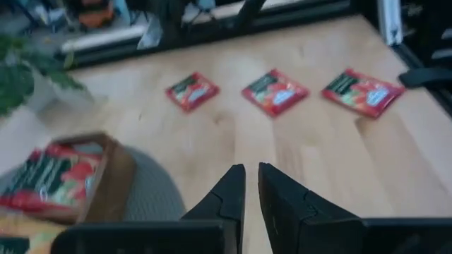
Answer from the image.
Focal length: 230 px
Seen from the wrist camera, the red tea packet seen at [195, 89] is offset from the fingertips by 6 centimeters to the left.
The depth of the red tea packet seen at [195, 89] is 36 centimeters.
